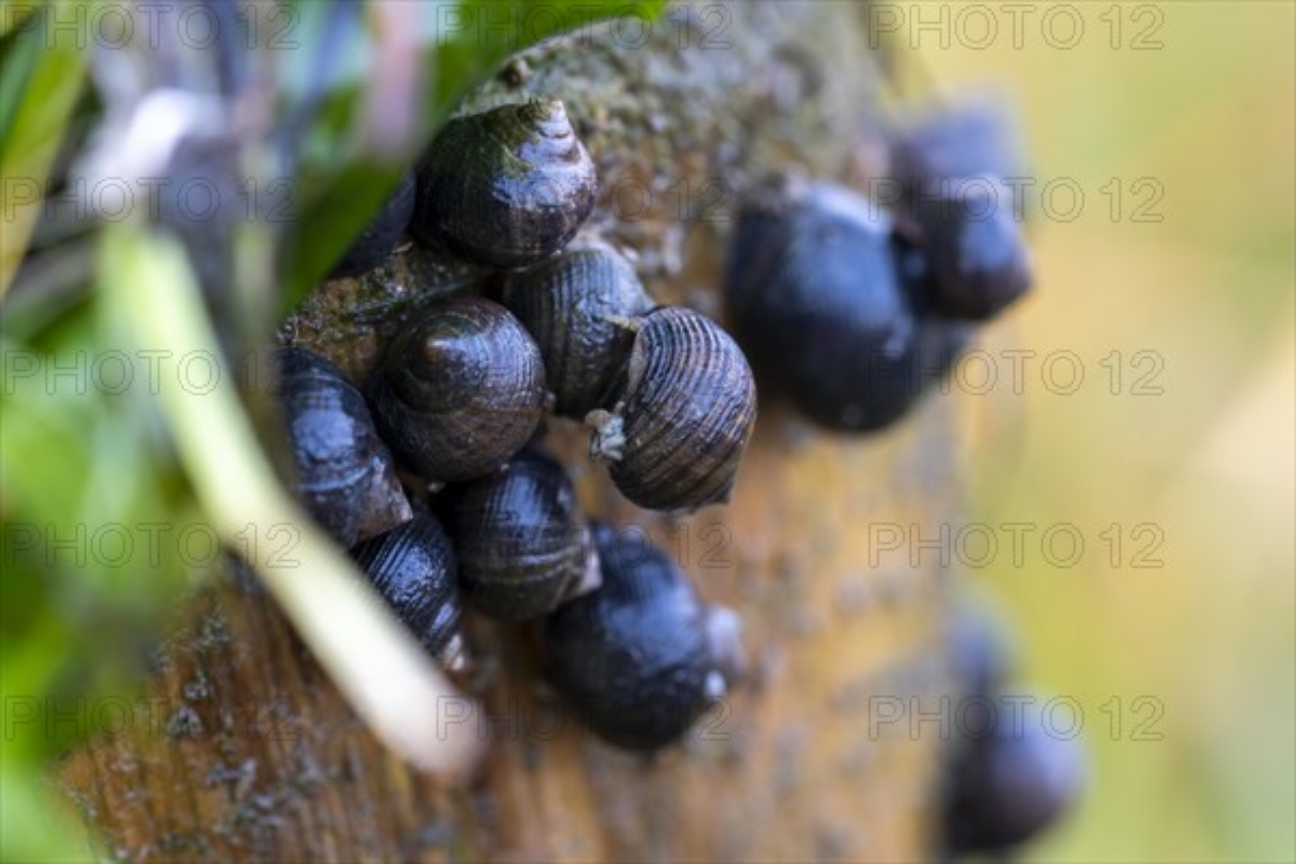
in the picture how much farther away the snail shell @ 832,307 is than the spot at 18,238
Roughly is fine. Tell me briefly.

Around 40 mm deeper.

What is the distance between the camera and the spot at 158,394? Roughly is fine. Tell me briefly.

Maybe 118 mm.

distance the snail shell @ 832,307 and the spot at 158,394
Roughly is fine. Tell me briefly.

Roughly 60 mm.

